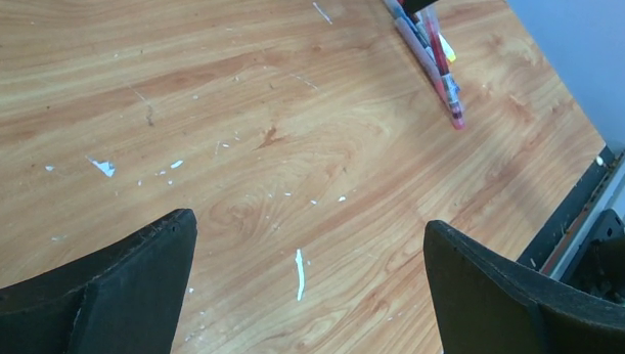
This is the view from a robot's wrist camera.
Report the depth value at the point at <532, 224>. Answer in cm. Leave out the unit.
Answer:
45.3
Compute the norm of the vector from the point at <499, 350> to the point at <76, 217>. Answer in cm. Leave out the unit.
Answer:
22.1
Work out how far the point at <568, 239> is from the camera's viewpoint. Answer in cm. Leave out the unit.
Answer:
48.4
Which has the larger depth value, the point at <499, 350> or the point at <442, 178>?
Answer:
point at <442, 178>
